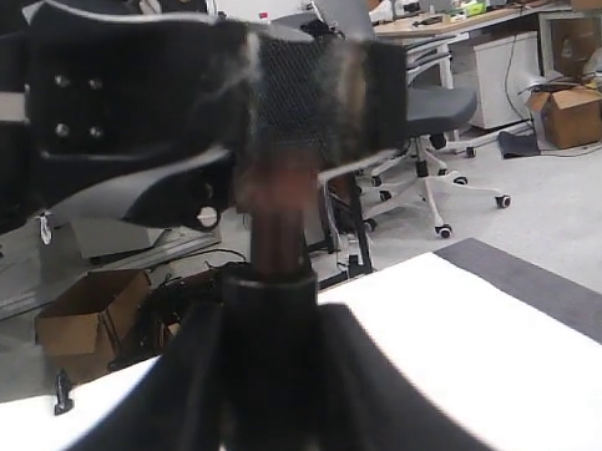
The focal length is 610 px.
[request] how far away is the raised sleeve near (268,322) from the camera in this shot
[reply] Around 10.5cm.
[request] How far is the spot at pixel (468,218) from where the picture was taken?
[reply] Around 284.6cm.
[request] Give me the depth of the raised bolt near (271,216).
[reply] Around 10.4cm.
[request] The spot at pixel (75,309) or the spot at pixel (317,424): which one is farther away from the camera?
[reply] The spot at pixel (75,309).
